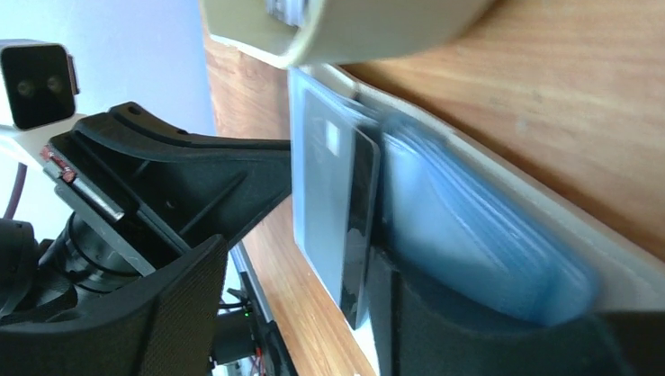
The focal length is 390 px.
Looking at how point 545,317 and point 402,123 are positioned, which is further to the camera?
point 402,123

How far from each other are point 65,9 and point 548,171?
705mm

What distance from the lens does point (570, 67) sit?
0.072 metres

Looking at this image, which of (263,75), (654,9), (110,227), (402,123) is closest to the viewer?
(654,9)

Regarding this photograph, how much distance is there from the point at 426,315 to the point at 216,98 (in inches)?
22.19

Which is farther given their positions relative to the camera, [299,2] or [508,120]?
[299,2]

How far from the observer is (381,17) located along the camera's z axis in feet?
0.231

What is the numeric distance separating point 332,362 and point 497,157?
19.7 cm

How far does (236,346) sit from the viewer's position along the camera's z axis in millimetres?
473

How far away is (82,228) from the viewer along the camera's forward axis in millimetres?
211

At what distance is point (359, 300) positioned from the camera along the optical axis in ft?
0.483

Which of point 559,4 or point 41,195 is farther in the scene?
point 41,195

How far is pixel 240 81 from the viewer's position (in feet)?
1.241

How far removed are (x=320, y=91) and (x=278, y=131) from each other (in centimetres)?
13.9

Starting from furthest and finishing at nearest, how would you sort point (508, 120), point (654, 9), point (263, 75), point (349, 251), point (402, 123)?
point (263, 75), point (349, 251), point (402, 123), point (508, 120), point (654, 9)

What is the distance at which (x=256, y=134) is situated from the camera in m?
0.345

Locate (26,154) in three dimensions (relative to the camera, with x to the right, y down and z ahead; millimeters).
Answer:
(-161, -18, 193)

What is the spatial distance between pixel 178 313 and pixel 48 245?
202 millimetres

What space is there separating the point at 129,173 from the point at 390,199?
0.147 m

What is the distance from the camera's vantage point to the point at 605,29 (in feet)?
0.217

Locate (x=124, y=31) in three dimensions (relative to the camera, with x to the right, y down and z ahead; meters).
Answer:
(-0.330, -0.249, 0.596)

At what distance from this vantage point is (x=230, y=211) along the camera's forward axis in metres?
0.203

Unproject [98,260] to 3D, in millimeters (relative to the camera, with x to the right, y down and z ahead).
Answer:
(-134, 41, 213)
